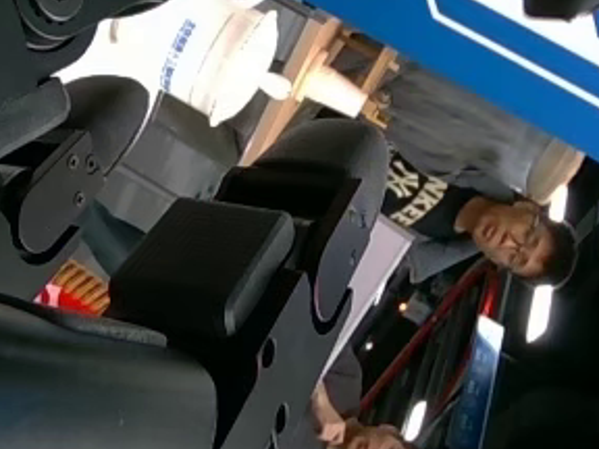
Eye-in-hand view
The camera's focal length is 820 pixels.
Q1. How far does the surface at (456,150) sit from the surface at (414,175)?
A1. The distance is about 12.3 cm.

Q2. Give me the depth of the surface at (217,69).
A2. Its depth is about 54.9 cm.

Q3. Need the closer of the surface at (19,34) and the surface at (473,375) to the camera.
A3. The surface at (19,34).

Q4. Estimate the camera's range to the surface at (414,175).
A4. It's about 176.7 cm away.

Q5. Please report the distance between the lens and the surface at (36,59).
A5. The surface at (36,59) sits about 8.4 cm away.

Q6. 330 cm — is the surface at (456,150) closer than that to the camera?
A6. Yes

